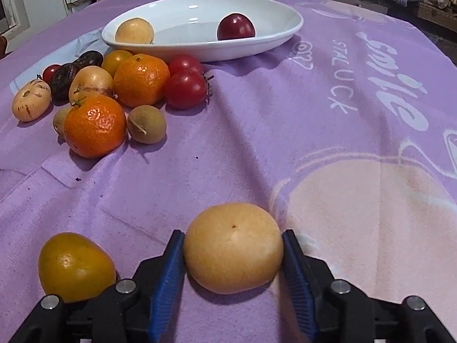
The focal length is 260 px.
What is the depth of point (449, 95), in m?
0.252
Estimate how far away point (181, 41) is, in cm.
28.7
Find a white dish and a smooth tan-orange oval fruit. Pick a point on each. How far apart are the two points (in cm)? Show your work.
White dish: pixel (185, 22), depth ≈ 34.5 cm
Smooth tan-orange oval fruit: pixel (232, 242), depth ≈ 10.2 cm
Gap in the image plane ≈ 26.6 cm
Depth gap = 34.5 - 10.2 = 24.3 cm
Straight-line distance = sqrt(gap in the image plane^2 + depth gap^2) = sqrt(26.6^2 + 24.3^2) = 36.0 cm
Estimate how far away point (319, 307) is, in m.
0.068
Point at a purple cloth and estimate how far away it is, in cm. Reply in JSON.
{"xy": [353, 129], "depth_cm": 19.2}
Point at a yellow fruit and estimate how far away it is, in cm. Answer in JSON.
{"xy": [74, 269], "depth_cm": 9.0}
